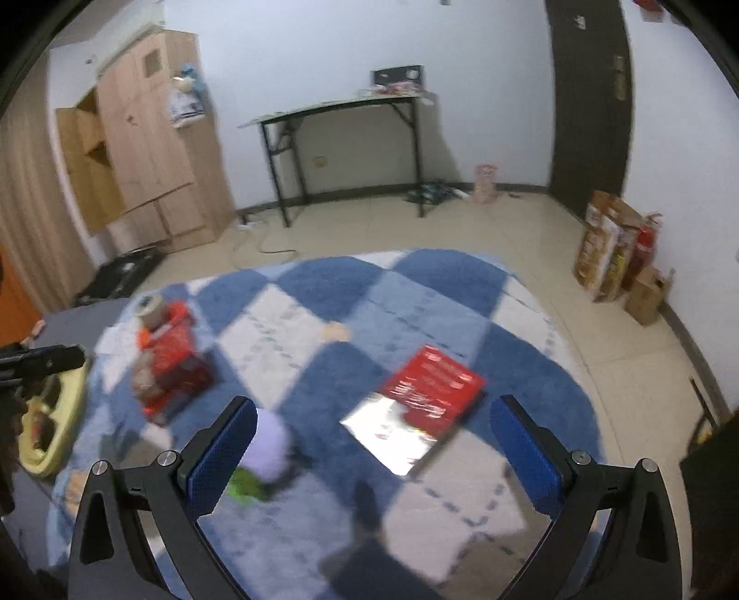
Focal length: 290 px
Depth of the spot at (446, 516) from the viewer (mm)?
About 140 mm.
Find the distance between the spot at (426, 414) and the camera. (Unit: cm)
About 17.2 cm.
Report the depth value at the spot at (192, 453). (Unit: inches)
About 2.6 in.
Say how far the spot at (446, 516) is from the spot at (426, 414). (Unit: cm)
About 7.2 cm.
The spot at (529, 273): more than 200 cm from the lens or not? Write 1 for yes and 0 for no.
0
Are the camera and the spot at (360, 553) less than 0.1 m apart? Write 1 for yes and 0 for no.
0
